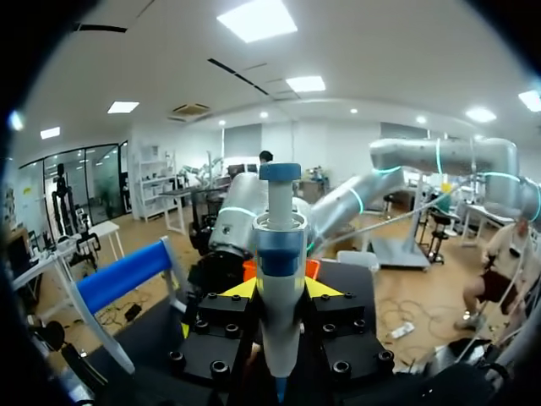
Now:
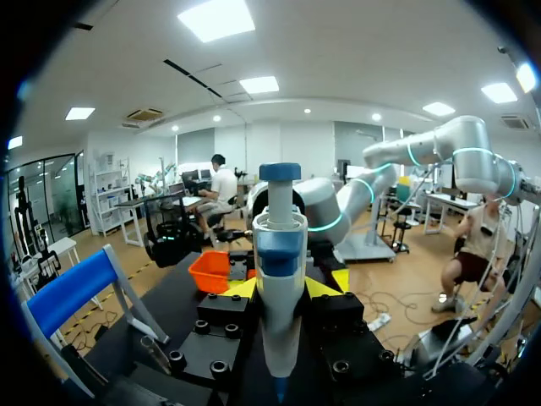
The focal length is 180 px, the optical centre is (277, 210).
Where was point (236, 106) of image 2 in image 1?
[283, 104]
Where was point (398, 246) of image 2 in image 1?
[434, 256]
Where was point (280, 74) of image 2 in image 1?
[324, 75]
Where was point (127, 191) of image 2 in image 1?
[172, 181]
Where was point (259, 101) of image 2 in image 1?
[305, 99]
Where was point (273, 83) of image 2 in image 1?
[319, 82]
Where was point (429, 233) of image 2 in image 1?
[466, 245]
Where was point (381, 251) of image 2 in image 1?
[417, 259]
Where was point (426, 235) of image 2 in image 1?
[462, 247]
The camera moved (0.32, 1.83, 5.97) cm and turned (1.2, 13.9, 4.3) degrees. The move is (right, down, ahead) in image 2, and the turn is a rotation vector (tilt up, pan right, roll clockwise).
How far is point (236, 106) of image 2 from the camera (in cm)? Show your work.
Same point in image 1: (283, 104)
Lens distortion: too large to triangulate
Depth by eye ≈ 344.6 cm
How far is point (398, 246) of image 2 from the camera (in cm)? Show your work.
Same point in image 1: (434, 256)
Lens distortion: too large to triangulate
Depth by eye ≈ 215.7 cm
